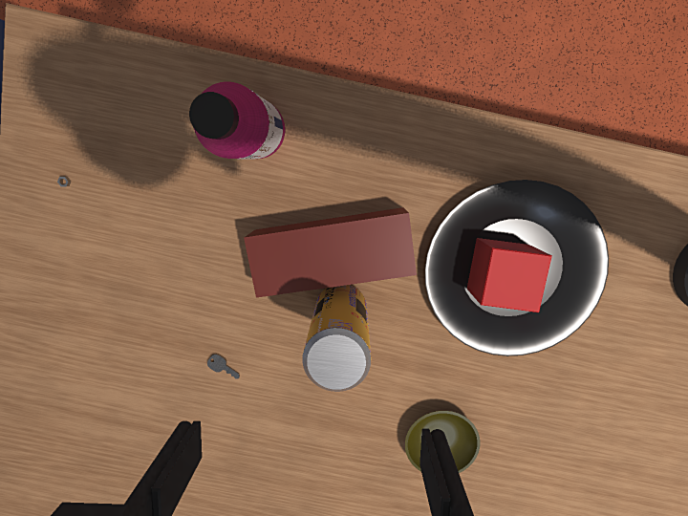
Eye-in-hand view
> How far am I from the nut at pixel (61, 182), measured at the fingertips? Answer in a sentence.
Measured from the fingertips, the nut at pixel (61, 182) is 43.2 centimetres away.
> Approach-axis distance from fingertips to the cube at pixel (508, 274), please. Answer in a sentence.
Along where the gripper points, the separation between its tips and the cube at pixel (508, 274) is 26.6 centimetres.
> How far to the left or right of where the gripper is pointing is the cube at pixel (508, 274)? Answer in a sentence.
To line the gripper up with the cube at pixel (508, 274), it needs to move 15.4 centimetres to the right.
